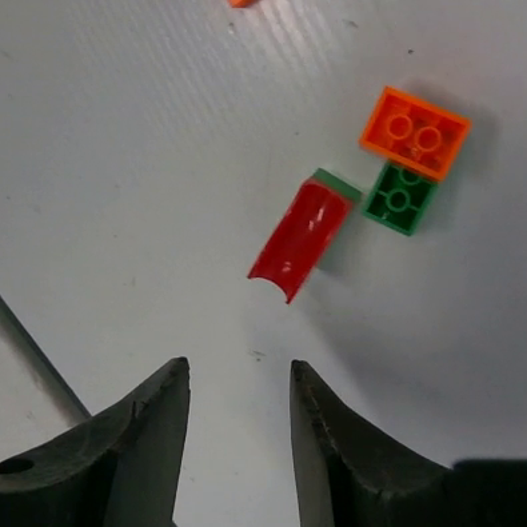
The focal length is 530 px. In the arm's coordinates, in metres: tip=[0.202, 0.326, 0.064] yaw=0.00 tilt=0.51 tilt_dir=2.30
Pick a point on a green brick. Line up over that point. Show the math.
Green brick: at (398, 202)
Going straight down, the gripper lands at: (292, 293)
Error right in the picture ≈ 0.034 m
Error up in the picture ≈ 0.042 m
Picture right, in the arm's axes = (cos(yaw), sin(yaw)) = (cos(0.00), sin(0.00)) = (1.000, 0.000)
Picture up, in the arm's axes = (-sin(yaw), cos(yaw)) = (0.000, 1.000)
Move = error right × picture right + error up × picture up = 0.034 × (1.000, 0.000) + 0.042 × (0.000, 1.000) = (0.034, 0.042) m
Target = tip + move = (0.202, 0.326) + (0.034, 0.042) = (0.236, 0.368) m
Length of the move = √(0.034² + 0.042²) = 0.054 m
Lined up before the move (within 0.02 m)? 0.054 ≥ 0.02, so no
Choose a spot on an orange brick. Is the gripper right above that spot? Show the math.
Orange brick: at (412, 132)
Going straight down, the gripper lands at: (292, 293)
Error right in the picture ≈ 0.036 m
Error up in the picture ≈ 0.062 m
Picture right, in the arm's axes = (cos(yaw), sin(yaw)) = (cos(0.00), sin(0.00)) = (1.000, 0.000)
Picture up, in the arm's axes = (-sin(yaw), cos(yaw)) = (0.000, 1.000)
Move = error right × picture right + error up × picture up = 0.036 × (1.000, 0.000) + 0.062 × (0.000, 1.000) = (0.036, 0.062) m
Target = tip + move = (0.202, 0.326) + (0.036, 0.062) = (0.238, 0.388) m
Length of the move = √(0.036² + 0.062²) = 0.072 m
Lined up (within 0.02 m)? 0.072 ≥ 0.02, so no
